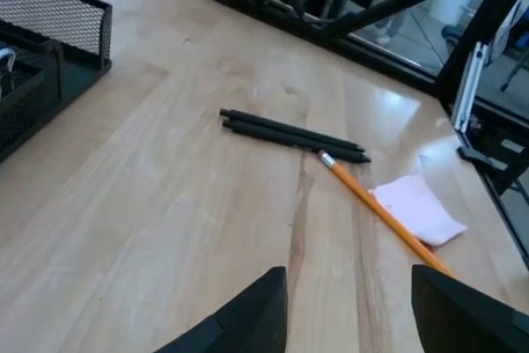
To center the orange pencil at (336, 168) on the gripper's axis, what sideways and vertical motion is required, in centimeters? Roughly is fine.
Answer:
right by 1 cm and down by 2 cm
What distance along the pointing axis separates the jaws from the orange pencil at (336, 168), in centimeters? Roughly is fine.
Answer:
approx. 23 cm
